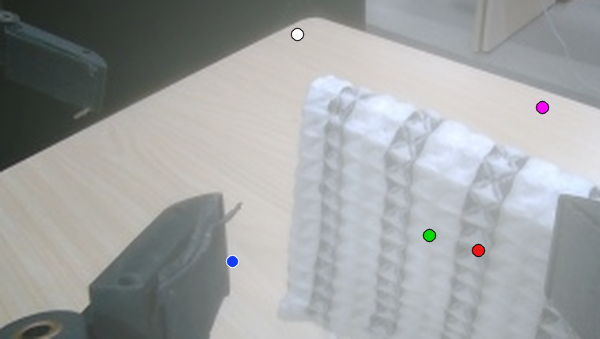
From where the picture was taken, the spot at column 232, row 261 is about 39.5 cm away.
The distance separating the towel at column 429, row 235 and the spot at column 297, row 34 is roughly 56.1 cm.
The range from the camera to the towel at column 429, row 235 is 17.6 cm.
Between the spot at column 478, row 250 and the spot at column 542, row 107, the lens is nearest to the spot at column 478, row 250.
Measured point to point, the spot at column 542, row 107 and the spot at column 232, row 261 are 35.1 cm apart.
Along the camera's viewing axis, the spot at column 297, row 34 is 69.3 cm out.
